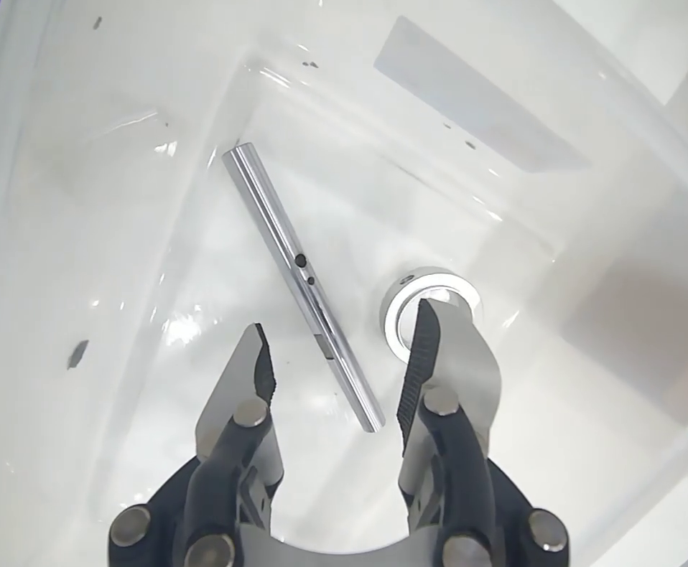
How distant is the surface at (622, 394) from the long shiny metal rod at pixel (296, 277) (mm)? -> About 223 millimeters
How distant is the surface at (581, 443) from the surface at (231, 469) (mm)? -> About 250 millimeters
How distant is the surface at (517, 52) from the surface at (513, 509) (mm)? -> About 175 millimeters
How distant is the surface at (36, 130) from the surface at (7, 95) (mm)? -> About 18 millimeters
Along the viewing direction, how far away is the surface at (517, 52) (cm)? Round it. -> About 15 centimeters
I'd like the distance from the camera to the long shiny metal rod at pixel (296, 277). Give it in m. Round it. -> About 0.17 meters
